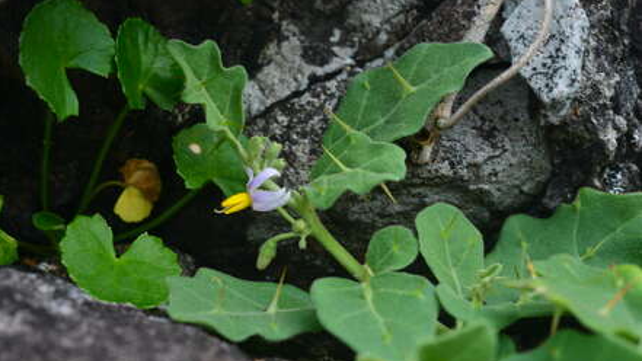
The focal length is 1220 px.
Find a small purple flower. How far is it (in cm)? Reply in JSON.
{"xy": [256, 194], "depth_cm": 27.8}
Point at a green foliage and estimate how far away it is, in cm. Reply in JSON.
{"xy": [386, 118], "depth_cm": 28.8}
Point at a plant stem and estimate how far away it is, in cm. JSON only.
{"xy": [102, 157], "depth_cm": 32.0}
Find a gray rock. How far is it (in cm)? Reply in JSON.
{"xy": [556, 48], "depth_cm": 29.6}
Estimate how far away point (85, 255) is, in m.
0.286
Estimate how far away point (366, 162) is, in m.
0.270
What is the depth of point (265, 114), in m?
0.313
